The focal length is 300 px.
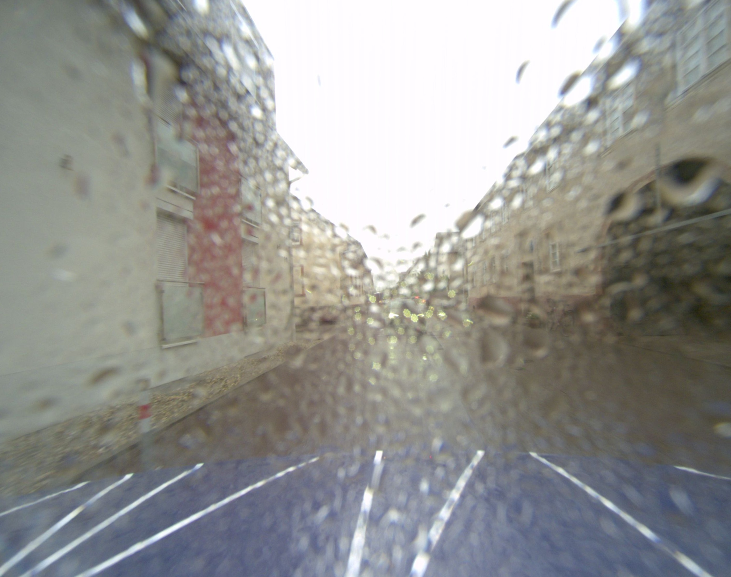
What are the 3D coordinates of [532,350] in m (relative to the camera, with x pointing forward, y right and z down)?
(7.68, 4.44, 1.64)

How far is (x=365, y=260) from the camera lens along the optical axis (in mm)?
26663

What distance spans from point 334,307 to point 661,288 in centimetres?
1528

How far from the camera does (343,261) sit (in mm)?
19155

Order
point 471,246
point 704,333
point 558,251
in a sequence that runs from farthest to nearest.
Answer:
point 471,246 > point 558,251 > point 704,333

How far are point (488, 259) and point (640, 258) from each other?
1073 centimetres

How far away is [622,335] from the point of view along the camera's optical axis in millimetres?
7679

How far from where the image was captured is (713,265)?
25.4 ft

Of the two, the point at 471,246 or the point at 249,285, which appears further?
the point at 471,246

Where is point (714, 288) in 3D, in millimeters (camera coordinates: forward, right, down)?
(7748, 9564, 3)

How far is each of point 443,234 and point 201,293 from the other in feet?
117

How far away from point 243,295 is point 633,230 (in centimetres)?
1043

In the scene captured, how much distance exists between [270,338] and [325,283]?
10361 millimetres

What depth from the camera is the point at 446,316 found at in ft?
69.0

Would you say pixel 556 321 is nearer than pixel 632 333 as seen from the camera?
No

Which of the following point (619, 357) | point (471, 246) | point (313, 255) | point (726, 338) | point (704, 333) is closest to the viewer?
point (619, 357)

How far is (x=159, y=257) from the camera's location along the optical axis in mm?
5633

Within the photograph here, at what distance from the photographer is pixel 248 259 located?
8.53m

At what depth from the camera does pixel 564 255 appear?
9.63 m

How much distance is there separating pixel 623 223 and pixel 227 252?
34.7ft

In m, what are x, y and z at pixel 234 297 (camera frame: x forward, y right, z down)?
(7.53, -3.19, 0.23)

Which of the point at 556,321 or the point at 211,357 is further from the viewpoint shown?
the point at 556,321

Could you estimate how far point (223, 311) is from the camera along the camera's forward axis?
7082 millimetres
